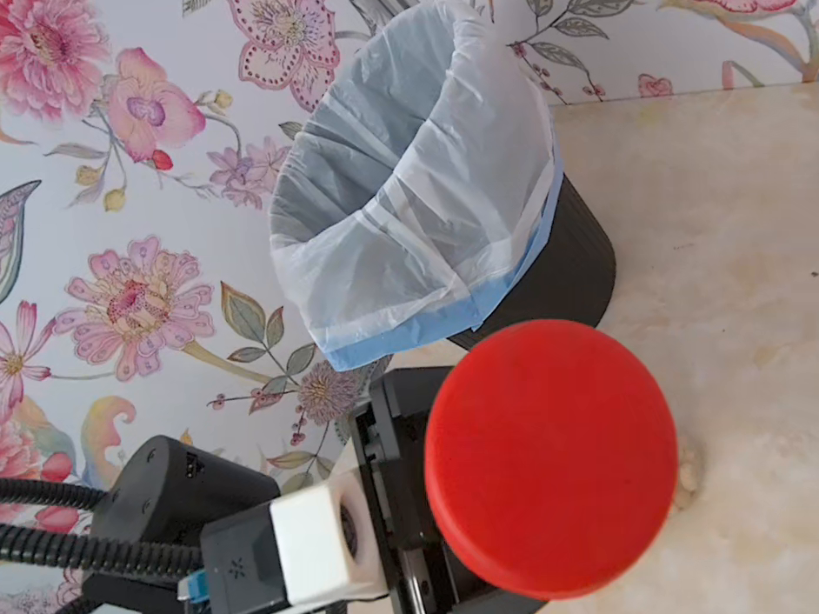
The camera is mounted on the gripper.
The depth of the red lid is 5.9 inches.
A gripper closing on the red lid needs an opening of about 2.6 inches.
